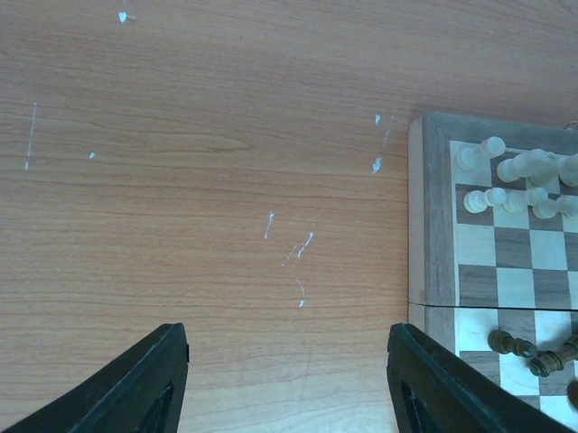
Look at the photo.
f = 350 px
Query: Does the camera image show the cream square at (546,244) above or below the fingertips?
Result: Above.
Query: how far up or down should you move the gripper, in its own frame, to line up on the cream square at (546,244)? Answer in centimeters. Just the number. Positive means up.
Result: -5.7
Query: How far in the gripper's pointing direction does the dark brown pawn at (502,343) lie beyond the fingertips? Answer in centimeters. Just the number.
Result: 10.5
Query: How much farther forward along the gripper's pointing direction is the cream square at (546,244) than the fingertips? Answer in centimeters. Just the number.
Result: 16.0
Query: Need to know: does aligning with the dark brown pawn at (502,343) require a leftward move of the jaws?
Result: Nope.
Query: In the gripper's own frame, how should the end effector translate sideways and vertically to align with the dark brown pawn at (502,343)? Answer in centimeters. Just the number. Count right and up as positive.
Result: (+14.3, -10.2)
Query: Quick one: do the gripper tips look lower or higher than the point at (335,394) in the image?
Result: Higher.
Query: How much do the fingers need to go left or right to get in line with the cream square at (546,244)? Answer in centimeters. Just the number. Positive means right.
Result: +19.5
